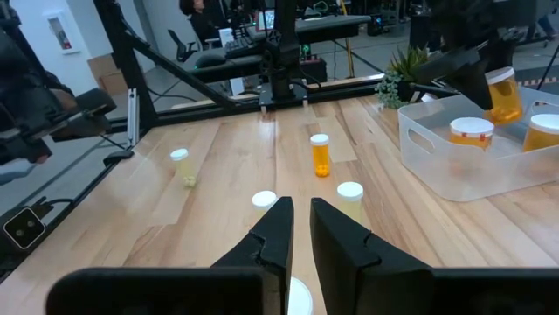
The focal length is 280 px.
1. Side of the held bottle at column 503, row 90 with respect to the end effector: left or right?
right
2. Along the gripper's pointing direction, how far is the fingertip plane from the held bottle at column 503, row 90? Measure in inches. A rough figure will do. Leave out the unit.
11
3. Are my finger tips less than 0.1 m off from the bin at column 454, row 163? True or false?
false
